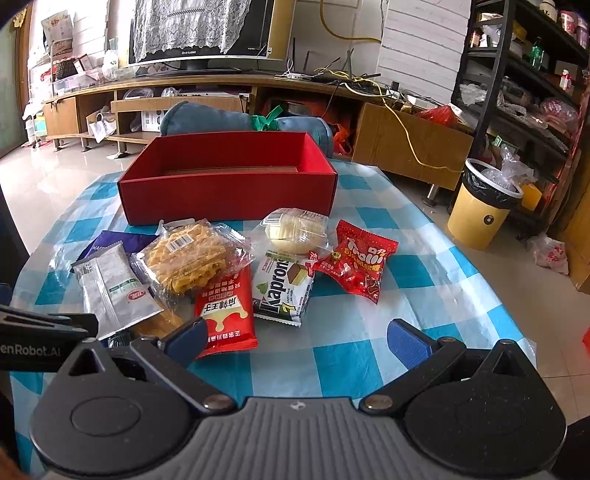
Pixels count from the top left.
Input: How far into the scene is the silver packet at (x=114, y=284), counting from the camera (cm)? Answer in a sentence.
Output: Measured from the camera, the silver packet at (x=114, y=284) is 21.3 centimetres away.
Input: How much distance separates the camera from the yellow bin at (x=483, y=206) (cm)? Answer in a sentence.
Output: The z-distance from the camera to the yellow bin at (x=483, y=206) is 79.0 centimetres.
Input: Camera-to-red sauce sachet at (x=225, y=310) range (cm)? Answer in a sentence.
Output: The image puts the red sauce sachet at (x=225, y=310) at a depth of 23.4 centimetres.
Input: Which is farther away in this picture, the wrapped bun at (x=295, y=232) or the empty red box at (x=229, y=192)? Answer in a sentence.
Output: Of the pair the wrapped bun at (x=295, y=232) and the empty red box at (x=229, y=192), the one farther out is the empty red box.
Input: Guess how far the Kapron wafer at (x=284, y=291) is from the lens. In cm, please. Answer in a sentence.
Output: The Kapron wafer at (x=284, y=291) appears at a camera distance of 25.9 centimetres.
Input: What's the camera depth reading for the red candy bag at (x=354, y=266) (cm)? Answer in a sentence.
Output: The camera's distance to the red candy bag at (x=354, y=266) comes out to 28.8 centimetres.
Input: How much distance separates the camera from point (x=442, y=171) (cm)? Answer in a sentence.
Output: The distance between the lens and point (x=442, y=171) is 90.4 centimetres.
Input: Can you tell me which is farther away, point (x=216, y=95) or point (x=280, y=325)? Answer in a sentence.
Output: For point (x=216, y=95) versus point (x=280, y=325), the deeper object is point (x=216, y=95).
